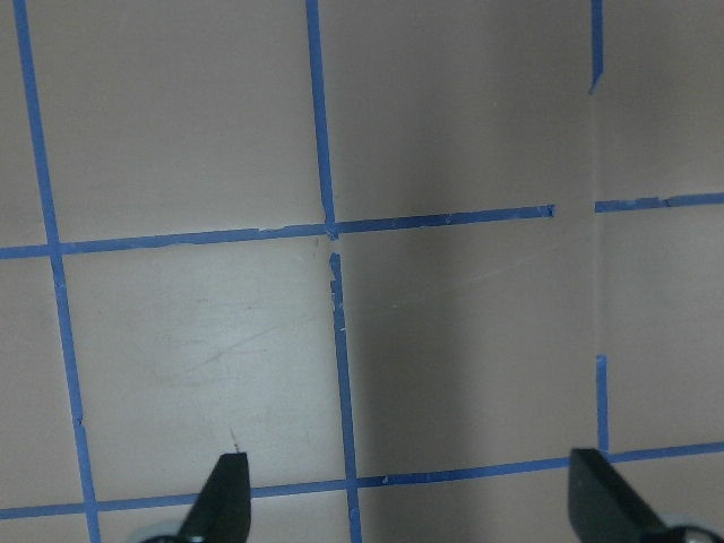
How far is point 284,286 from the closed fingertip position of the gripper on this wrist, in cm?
31.9

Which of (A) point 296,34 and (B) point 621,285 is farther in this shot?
(B) point 621,285

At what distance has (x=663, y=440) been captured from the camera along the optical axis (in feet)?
1.635

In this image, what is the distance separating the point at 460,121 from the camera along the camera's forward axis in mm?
454

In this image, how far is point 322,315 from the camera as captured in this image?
0.469 metres

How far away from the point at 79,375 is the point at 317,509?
24.8cm

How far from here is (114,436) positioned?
0.474 metres

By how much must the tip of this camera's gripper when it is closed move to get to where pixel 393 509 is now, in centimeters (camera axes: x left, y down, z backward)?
(-1.4, 16.5, -33.4)

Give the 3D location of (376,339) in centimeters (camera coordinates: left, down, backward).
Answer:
(-1.0, 6.0, -47.4)

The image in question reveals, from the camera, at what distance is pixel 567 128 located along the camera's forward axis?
1.505ft

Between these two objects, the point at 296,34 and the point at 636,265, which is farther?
the point at 636,265

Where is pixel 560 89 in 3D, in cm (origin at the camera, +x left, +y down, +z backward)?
(-17.0, -15.9, -45.5)

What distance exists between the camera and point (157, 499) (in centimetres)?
48.3

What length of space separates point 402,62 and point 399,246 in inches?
6.15

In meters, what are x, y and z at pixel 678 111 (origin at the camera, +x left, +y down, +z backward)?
(-0.276, -0.143, -0.461)

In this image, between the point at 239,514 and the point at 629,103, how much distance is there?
0.468 m

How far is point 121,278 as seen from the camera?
0.457 metres

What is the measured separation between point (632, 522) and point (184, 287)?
1.356ft

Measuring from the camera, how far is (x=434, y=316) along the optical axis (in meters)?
0.474

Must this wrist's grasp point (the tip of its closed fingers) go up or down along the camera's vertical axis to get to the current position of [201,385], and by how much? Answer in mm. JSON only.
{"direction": "down", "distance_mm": 43}

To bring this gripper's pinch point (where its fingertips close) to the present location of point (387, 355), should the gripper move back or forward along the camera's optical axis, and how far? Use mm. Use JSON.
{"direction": "forward", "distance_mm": 316}

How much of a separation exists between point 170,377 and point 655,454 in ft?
1.508

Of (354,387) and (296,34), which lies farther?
(354,387)

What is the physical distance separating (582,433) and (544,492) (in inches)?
2.63

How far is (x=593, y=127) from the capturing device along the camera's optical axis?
0.460m
